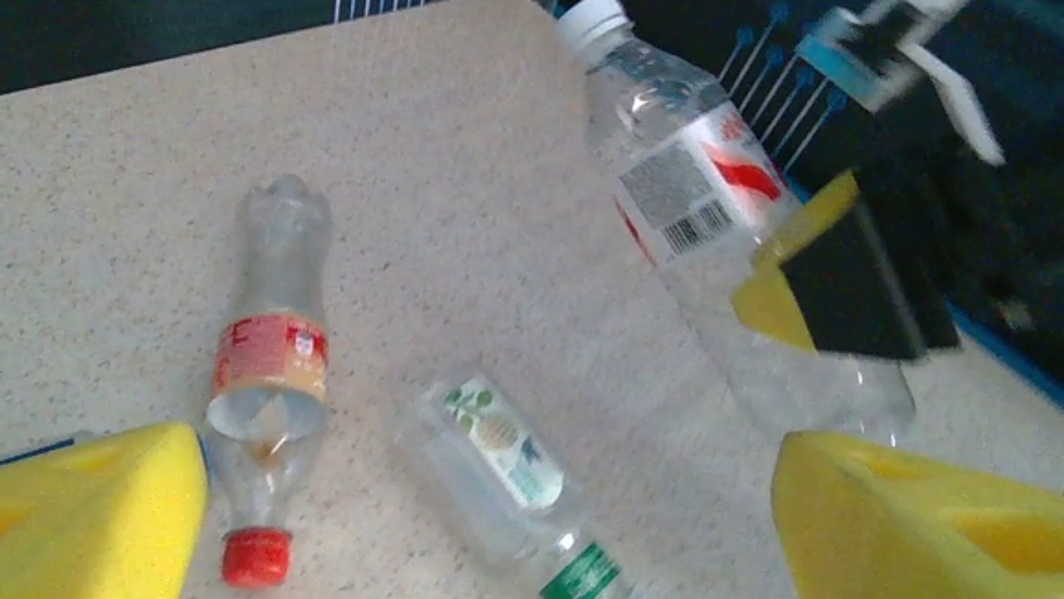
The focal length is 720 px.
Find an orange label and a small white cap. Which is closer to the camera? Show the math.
Orange label: at (269, 348), depth ≈ 37.7 cm
Small white cap: at (599, 13), depth ≈ 31.9 cm
Compare the depths: 31.9 < 37.7
Closer to the camera: small white cap
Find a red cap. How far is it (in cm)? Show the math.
Location: (252, 553)
Opposite edges: (223, 557), (289, 557)
Size in pixels = 289 − 223 = 66 px
Actual size ≈ 2.9 cm
Depth = focal length × actual size ÷ size in pixels = 720 × 2.9 ÷ 66 = 31.6 cm
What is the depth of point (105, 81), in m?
0.58
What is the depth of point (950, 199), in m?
0.24
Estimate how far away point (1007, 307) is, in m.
0.24
